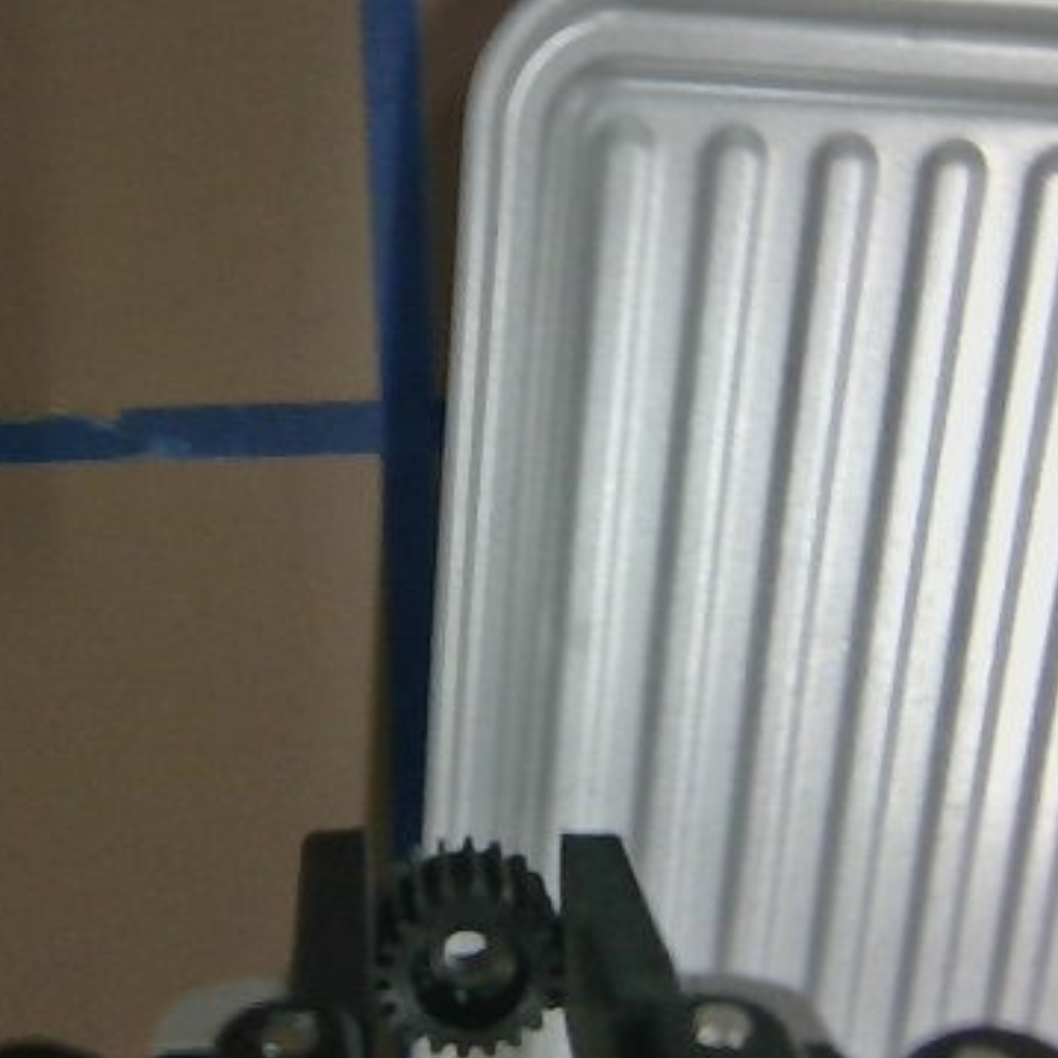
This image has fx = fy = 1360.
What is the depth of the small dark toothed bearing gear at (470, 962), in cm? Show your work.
Physical size ≈ 2.2 cm
Endpoints: (470, 844), (470, 1050)
Size in the image = 1050 - 844 = 206 px
Distance = focal length * physical size / size in the image = 1360 * 2.2 / 206 = 14.5 cm
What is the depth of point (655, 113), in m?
0.246
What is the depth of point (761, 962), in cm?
29.0
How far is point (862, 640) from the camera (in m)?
0.274
